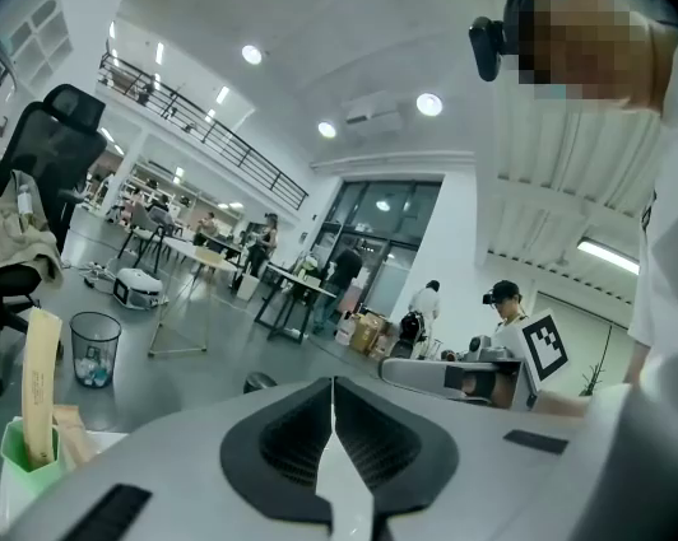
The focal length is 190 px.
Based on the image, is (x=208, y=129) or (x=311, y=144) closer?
(x=208, y=129)

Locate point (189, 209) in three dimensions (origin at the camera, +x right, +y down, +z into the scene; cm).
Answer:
(-433.7, -183.6, 464.6)

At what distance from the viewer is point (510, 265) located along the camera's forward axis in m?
2.98

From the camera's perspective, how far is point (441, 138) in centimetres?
411.1

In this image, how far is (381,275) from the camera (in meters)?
4.88

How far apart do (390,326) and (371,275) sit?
157.5 centimetres

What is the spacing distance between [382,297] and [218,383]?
4108mm

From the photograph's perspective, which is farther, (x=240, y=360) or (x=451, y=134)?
(x=451, y=134)

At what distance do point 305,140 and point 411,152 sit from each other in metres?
3.76

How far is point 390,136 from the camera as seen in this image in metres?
4.86

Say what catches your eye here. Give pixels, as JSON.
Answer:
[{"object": "green cup", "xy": [19, 451]}]

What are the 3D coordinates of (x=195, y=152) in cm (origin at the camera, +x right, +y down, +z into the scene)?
(-391.3, -333.1, 411.5)

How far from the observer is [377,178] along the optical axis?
579.8 centimetres

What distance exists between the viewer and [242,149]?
5.12m

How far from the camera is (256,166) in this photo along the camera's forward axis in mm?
5533

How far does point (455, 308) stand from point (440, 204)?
8.033 feet

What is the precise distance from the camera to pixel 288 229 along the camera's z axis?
6.84 m
